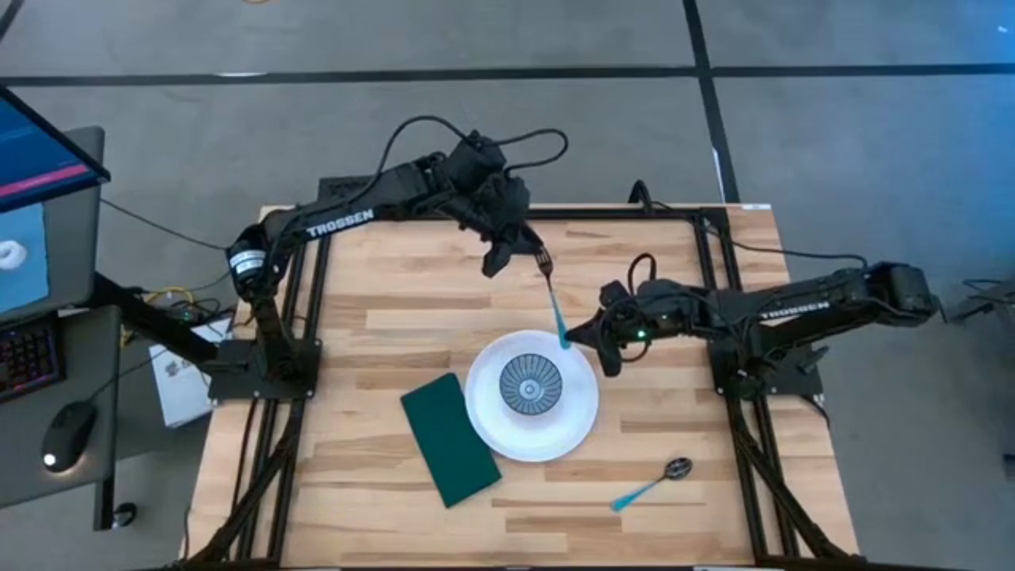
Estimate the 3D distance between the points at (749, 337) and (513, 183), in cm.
51.1
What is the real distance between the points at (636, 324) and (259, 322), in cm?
60.8
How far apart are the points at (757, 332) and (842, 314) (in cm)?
14.4
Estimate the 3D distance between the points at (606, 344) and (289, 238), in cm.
48.4
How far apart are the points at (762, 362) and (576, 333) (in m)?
0.340
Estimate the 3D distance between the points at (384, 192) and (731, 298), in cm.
54.2
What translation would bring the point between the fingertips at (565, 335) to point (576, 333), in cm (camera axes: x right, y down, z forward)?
1.6, -0.5, -2.4
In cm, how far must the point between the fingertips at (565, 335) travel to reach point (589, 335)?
4.9
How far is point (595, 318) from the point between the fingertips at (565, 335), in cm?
6.4
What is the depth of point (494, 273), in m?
0.782
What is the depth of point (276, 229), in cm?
66.6
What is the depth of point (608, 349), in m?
0.783
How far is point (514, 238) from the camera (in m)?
0.800
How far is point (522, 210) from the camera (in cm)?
76.3
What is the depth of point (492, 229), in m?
0.798
